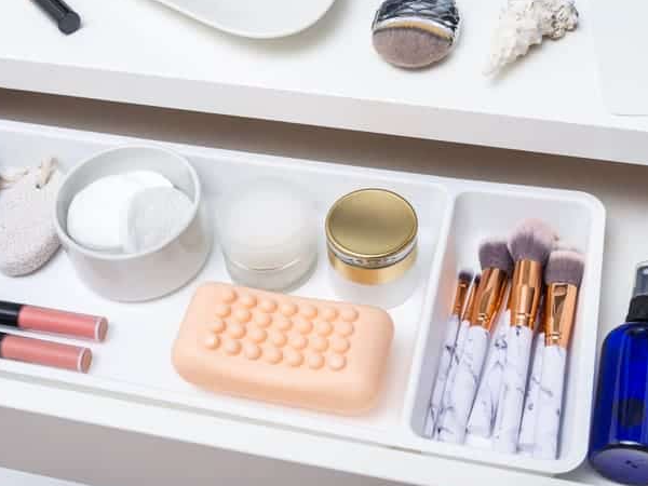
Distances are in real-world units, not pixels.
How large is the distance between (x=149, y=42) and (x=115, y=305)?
192 millimetres

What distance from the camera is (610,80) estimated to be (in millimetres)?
575

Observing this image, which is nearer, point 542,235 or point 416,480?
point 416,480

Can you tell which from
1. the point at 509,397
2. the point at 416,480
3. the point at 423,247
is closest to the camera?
the point at 416,480

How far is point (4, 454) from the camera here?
560mm

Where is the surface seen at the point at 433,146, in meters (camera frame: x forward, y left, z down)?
(0.72, -0.09, -0.08)

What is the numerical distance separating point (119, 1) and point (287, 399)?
342 millimetres

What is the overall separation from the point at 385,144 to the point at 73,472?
35 cm

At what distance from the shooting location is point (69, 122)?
0.76 m

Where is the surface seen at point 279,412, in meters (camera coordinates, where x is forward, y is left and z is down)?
(0.52, 0.03, 0.10)

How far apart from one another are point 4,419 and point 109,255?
12 cm

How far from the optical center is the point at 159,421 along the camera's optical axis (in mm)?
475

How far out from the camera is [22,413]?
1.62ft

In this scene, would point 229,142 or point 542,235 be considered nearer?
point 542,235

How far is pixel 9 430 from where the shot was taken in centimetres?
52

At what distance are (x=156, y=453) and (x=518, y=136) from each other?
303mm

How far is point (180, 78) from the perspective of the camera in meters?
0.60

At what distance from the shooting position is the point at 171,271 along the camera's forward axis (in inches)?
23.3

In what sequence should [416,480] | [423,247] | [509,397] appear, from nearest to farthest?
[416,480]
[509,397]
[423,247]

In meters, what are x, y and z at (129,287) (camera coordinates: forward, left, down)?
(0.59, 0.13, 0.03)

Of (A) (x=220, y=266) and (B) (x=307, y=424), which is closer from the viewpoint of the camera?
(B) (x=307, y=424)

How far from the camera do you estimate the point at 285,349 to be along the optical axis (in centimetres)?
53

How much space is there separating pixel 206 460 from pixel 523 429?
19 cm
